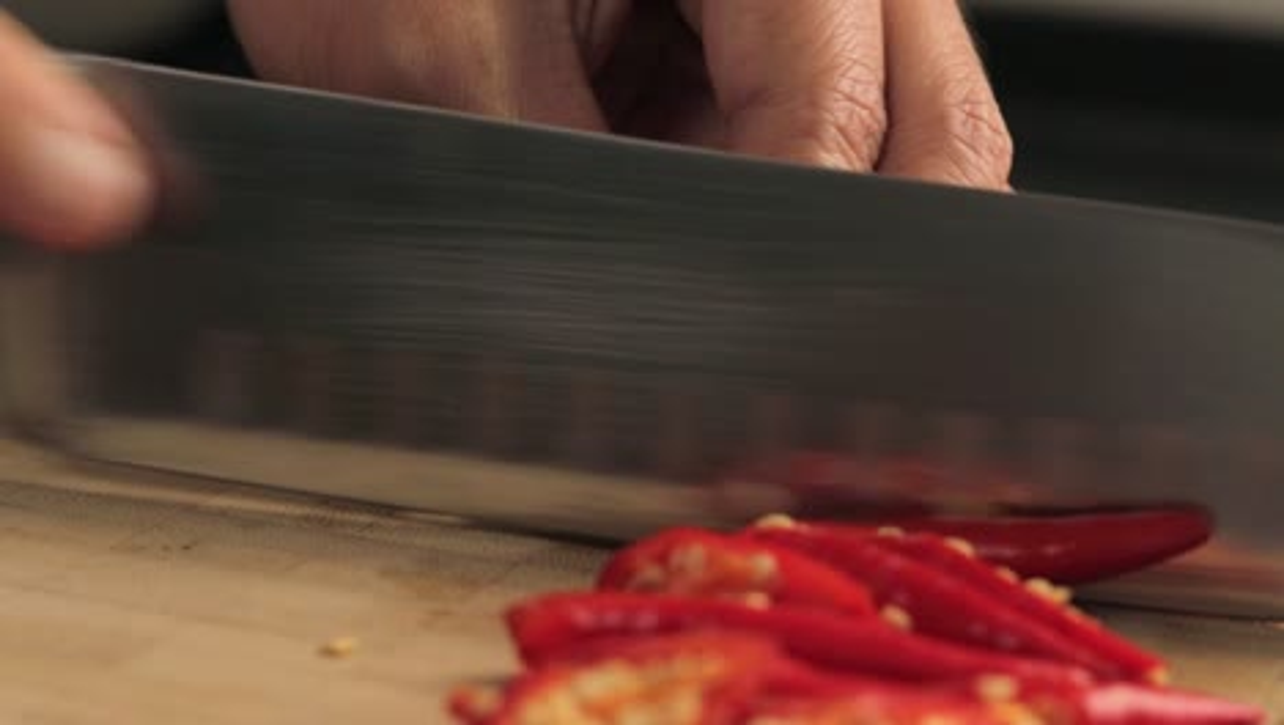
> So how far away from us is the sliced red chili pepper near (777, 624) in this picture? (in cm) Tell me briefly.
Approximately 34.9 centimetres.
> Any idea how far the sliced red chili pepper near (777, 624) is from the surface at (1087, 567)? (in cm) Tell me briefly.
Somewhere around 6.2 centimetres.
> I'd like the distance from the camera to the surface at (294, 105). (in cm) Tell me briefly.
I'd say 40.4 centimetres.
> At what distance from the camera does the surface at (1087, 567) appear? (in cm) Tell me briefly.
Looks like 39.4 centimetres.
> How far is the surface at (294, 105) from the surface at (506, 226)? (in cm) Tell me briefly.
roughly 3.2 centimetres
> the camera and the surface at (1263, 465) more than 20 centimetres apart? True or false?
True
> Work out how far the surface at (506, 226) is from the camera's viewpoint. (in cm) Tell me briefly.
It's about 40.1 centimetres away.
